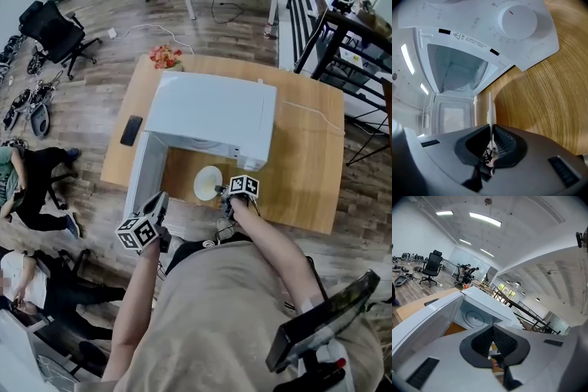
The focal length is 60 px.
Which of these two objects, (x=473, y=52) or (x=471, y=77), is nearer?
(x=473, y=52)

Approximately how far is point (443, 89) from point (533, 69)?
1.355 feet

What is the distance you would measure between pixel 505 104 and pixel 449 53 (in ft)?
1.43

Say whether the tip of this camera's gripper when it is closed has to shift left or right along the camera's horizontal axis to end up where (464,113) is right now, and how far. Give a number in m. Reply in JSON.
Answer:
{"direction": "left", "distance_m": 0.152}

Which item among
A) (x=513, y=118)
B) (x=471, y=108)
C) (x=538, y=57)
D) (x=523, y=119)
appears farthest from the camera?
(x=471, y=108)

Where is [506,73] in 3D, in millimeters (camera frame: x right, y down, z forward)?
(56, -83, 183)

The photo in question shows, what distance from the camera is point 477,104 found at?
14.04 inches

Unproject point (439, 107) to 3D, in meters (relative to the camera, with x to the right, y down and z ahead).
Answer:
(-0.272, 0.053, 0.254)

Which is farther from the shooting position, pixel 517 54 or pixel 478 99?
pixel 478 99

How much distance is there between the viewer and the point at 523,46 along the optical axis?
7.1cm

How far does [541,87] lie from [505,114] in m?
0.12

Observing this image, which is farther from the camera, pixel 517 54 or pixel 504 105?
pixel 504 105

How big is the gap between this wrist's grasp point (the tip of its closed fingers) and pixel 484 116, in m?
0.18

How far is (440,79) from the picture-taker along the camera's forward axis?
270 millimetres

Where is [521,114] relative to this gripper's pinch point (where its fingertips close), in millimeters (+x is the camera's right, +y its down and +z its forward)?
(79, -10, 21)

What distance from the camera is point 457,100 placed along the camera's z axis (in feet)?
1.05

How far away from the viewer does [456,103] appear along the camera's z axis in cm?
31.5

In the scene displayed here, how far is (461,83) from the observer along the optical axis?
0.36m

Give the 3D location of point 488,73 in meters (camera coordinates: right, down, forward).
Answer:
(-0.004, -0.085, 0.190)

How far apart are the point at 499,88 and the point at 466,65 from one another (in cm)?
36.6

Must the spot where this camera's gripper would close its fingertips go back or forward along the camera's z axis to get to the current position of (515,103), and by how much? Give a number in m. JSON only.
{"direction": "forward", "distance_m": 0.037}

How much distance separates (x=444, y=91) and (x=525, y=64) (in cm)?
38.8

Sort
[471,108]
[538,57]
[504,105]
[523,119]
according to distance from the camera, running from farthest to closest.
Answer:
[471,108] → [504,105] → [523,119] → [538,57]

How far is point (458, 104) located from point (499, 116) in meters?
0.26

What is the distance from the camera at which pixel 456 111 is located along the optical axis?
30.4 centimetres

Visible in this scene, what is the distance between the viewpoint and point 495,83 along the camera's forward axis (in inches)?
9.06

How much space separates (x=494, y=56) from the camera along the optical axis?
0.11 metres
